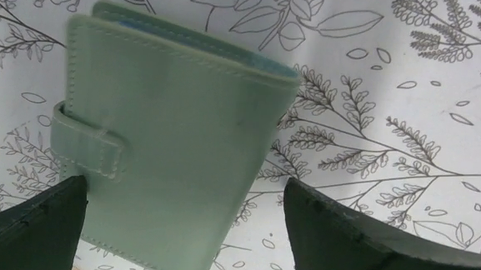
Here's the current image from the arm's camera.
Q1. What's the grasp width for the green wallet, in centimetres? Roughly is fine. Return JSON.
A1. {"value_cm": 8}

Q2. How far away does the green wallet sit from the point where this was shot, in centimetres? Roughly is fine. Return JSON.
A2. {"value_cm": 12}

